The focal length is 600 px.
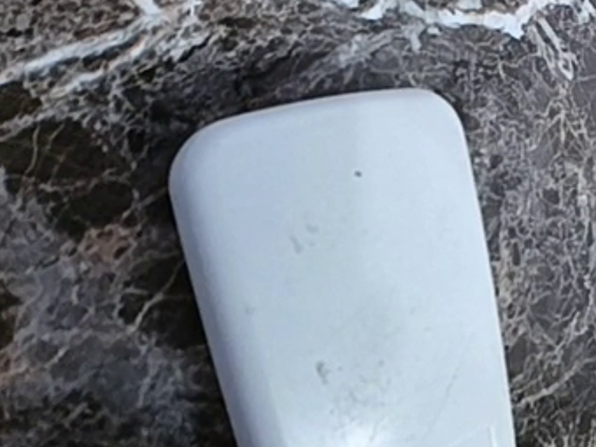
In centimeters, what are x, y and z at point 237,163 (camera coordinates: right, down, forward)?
(-0.9, -0.9, 8.6)

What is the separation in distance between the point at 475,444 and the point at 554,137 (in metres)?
0.090

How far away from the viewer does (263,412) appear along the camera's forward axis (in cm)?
8.7

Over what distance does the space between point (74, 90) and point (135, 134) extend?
12 mm

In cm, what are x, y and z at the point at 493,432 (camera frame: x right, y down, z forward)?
(3.8, 4.0, 10.8)

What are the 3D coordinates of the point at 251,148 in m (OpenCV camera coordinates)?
(-0.007, -0.011, 0.087)

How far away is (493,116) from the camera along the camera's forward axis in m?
0.141

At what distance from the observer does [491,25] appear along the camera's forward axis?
0.144m

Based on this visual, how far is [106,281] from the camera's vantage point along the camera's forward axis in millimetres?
91

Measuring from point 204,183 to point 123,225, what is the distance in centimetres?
1.8

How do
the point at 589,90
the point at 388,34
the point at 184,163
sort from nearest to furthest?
the point at 184,163 → the point at 388,34 → the point at 589,90

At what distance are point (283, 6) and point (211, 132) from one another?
3.9cm

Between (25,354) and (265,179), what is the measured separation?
4.5 cm

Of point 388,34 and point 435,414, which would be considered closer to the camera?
point 435,414

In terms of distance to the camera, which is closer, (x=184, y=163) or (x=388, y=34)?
(x=184, y=163)

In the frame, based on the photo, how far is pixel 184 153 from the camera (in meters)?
0.086

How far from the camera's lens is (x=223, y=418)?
100 mm

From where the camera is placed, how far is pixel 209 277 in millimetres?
86

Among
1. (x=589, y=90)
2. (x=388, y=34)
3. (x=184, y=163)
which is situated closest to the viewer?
(x=184, y=163)

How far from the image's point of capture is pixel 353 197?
94 millimetres

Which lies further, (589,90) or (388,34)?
(589,90)

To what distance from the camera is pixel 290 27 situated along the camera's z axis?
0.112 m

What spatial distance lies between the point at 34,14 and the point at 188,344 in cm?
6.0
